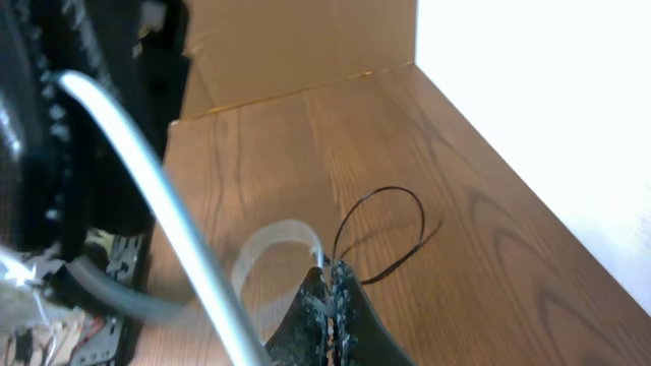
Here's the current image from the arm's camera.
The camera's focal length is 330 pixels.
Distance from camera: which is greater, the spot at (372, 327) or the spot at (227, 149)?
The spot at (227, 149).
Between the spot at (333, 80) and the spot at (358, 119), which is nearer the lens?
The spot at (358, 119).
Depth estimate for the spot at (223, 69), please. Roughly is fine. Write numbers in words.
Eighty-nine centimetres.
I need the actual distance from the spot at (358, 119) to the spot at (227, 149), not the on-screen one. Roughly is fine. Write numbers in words.
Thirty-four centimetres.
Which one is closer to the lens, the spot at (401, 138) or the spot at (410, 227), in this image?
The spot at (410, 227).
Please determine how far apart the spot at (401, 138) and the spot at (372, 327) are. Roughly is fine. Write numbers in words.
Seventy-three centimetres.
